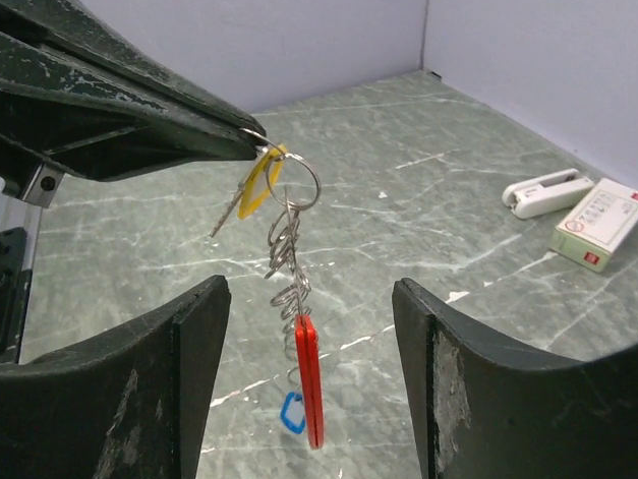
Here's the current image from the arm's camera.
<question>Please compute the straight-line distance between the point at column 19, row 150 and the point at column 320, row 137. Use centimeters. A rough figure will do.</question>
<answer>52 cm.</answer>
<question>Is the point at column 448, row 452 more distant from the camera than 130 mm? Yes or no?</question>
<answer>No.</answer>
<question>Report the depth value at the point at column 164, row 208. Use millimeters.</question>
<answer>545 mm.</answer>
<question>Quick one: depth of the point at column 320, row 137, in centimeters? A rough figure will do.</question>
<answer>65 cm.</answer>
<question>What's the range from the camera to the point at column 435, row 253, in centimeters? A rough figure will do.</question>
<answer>44 cm.</answer>
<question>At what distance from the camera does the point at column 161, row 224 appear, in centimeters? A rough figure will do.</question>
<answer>52 cm.</answer>
